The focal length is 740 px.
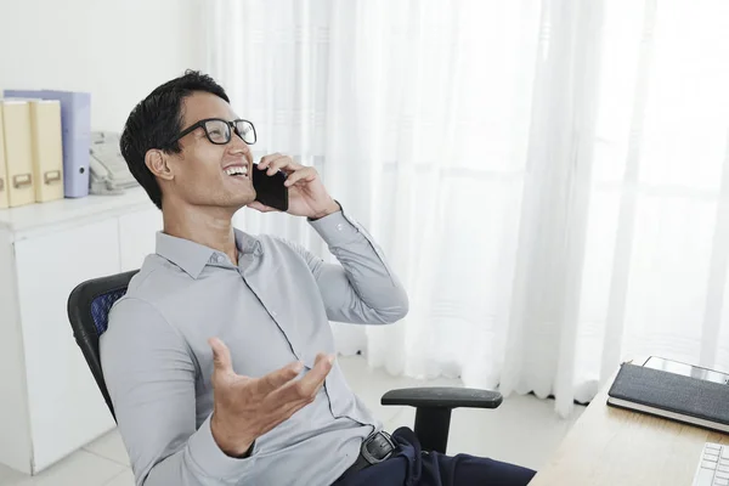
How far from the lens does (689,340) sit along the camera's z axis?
271cm

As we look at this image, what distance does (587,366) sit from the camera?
9.58 feet

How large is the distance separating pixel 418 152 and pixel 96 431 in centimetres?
160

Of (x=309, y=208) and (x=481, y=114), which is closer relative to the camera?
(x=309, y=208)

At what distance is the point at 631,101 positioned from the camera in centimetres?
261

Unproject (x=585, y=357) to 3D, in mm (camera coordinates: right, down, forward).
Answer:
(873, 454, 2914)

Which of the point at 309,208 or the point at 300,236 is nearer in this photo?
the point at 309,208

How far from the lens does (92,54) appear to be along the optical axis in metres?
2.82

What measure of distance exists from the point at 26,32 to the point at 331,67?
3.74 feet

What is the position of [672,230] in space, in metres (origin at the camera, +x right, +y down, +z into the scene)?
(1.11, -0.05, 2.65)

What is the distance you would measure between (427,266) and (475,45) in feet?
2.94

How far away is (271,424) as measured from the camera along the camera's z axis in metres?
1.03

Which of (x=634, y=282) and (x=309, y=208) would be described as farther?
(x=634, y=282)

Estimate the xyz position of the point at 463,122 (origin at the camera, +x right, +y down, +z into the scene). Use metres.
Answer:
(0.39, -0.47, 2.89)

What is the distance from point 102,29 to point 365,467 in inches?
84.6

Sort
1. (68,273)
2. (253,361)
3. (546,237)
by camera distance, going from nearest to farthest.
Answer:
(253,361), (68,273), (546,237)

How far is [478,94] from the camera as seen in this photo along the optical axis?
2.85 metres

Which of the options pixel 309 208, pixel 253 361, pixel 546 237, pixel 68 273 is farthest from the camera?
pixel 546 237

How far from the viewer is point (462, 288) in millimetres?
3061

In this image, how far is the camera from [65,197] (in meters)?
2.54

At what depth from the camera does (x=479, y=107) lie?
113 inches

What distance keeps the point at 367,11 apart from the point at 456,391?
74.3 inches

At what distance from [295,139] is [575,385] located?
155 cm
